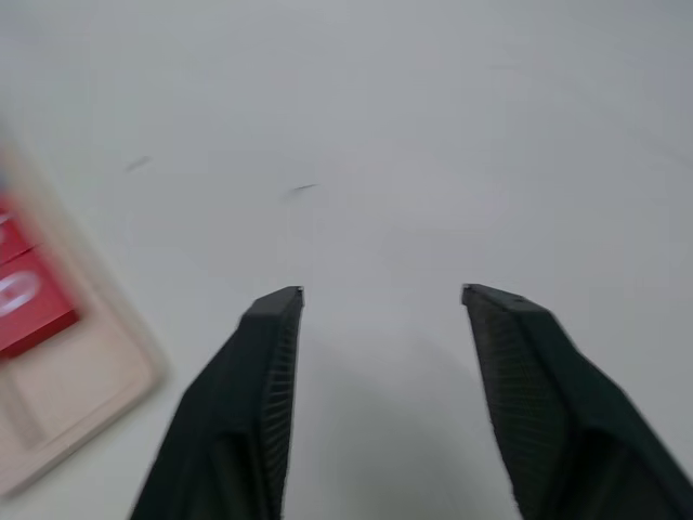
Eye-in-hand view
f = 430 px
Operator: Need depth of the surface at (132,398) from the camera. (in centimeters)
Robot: 14.5 centimeters
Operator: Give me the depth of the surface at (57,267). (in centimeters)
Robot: 16.6 centimeters
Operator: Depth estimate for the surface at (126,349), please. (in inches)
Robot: 6.1 inches
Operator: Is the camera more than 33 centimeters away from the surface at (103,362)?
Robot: no
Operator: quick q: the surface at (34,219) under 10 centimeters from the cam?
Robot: no
